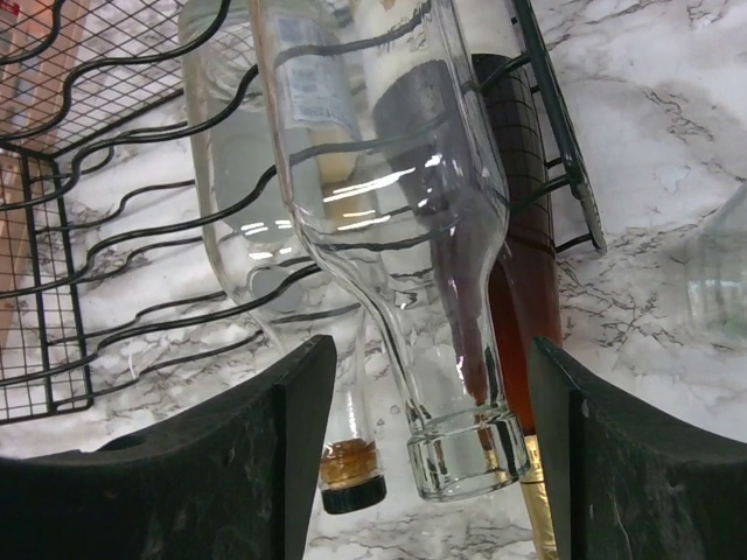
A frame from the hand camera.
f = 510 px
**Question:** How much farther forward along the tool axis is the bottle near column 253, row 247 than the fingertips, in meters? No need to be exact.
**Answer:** The axial distance from the jaws to the bottle near column 253, row 247 is 0.08 m.

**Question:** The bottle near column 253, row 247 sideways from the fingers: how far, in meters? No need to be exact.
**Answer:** The side-to-side move that centers the gripper on the bottle near column 253, row 247 is 0.08 m left.

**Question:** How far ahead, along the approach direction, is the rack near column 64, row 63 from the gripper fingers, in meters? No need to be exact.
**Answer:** Along where the gripper points, the separation between its tips and the rack is 0.30 m.

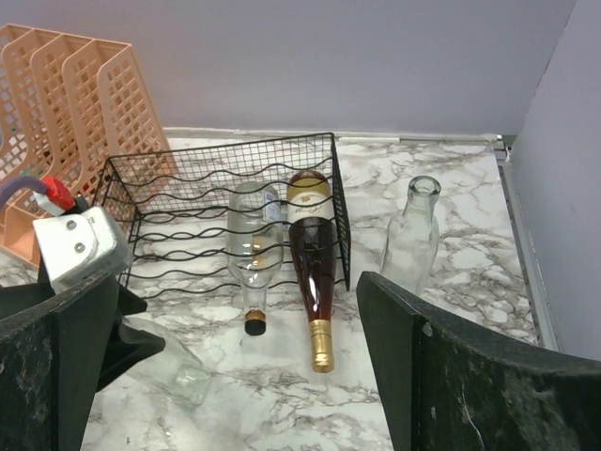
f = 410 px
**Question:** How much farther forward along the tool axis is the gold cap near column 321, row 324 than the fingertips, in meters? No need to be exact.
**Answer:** The axial distance from the jaws to the gold cap near column 321, row 324 is 0.17 m.

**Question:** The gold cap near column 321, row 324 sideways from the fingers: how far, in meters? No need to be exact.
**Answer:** The side-to-side move that centers the gripper on the gold cap near column 321, row 324 is 0.10 m right.

